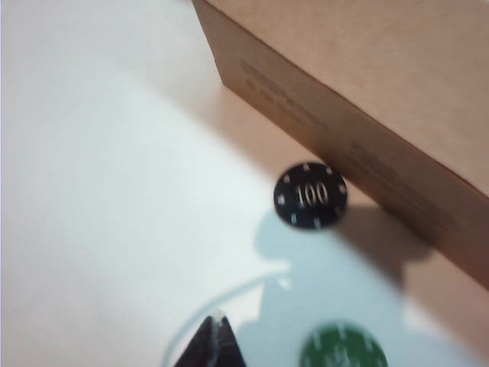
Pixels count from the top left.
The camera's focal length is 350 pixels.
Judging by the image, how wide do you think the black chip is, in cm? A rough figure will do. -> About 4 centimetres.
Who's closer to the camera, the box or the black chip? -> The box.
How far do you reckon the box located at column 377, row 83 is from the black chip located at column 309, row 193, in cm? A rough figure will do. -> About 7 centimetres.
